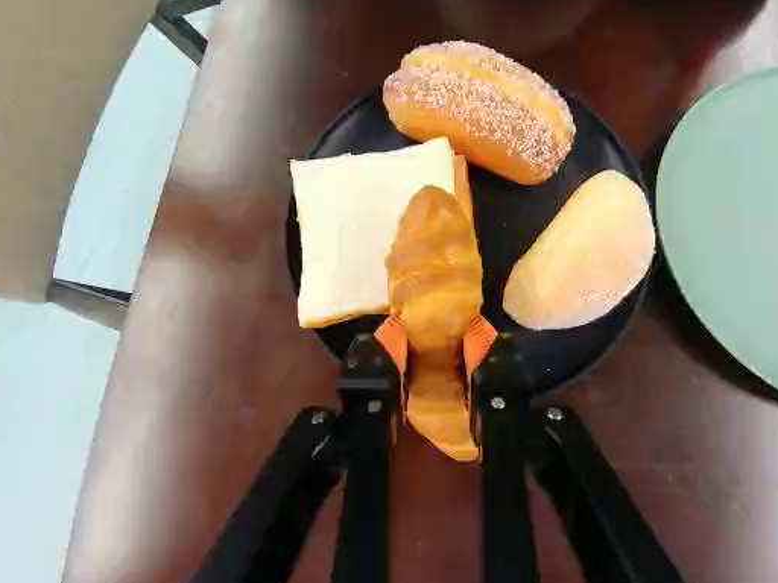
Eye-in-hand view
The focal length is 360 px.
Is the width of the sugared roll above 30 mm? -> Yes.
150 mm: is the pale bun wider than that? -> No.
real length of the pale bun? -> 104 mm.
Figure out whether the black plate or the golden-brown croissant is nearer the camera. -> The golden-brown croissant.
